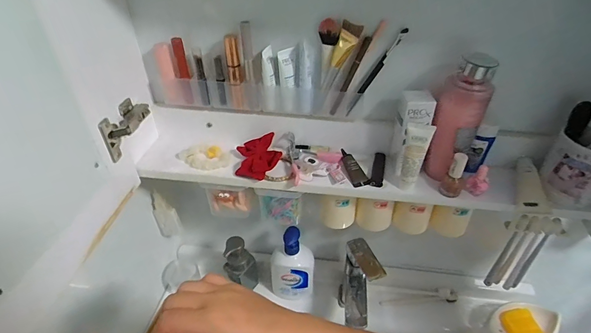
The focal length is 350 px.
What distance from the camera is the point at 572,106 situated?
1.638 feet

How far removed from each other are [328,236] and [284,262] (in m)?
0.132

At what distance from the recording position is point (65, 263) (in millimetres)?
429

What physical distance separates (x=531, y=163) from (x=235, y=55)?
0.484 metres

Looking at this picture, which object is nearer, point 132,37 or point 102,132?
point 102,132

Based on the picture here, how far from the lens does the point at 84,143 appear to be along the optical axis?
0.442 m

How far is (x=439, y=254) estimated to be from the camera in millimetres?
750

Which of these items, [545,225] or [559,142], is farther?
[545,225]

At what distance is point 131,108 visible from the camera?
0.538m

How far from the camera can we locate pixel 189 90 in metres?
0.553

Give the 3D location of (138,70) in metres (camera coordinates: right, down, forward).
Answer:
(-0.239, -0.146, 0.554)

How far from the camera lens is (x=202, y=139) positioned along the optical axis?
598 mm

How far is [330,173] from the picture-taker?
1.765ft

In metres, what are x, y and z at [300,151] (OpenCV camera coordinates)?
(0.009, -0.023, 0.557)

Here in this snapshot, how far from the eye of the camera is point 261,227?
808 mm

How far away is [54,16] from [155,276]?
0.603m

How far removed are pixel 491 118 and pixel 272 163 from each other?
50.7 centimetres

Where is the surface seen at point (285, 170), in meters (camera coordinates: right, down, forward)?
(-0.015, 0.007, 0.550)

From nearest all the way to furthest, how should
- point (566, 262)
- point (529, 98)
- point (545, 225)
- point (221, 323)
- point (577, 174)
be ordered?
point (221, 323), point (577, 174), point (545, 225), point (529, 98), point (566, 262)

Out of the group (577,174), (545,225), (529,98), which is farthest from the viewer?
(529,98)

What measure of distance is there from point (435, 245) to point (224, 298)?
597 millimetres

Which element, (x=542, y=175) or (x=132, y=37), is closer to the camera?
(x=542, y=175)

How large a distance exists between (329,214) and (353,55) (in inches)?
10.51
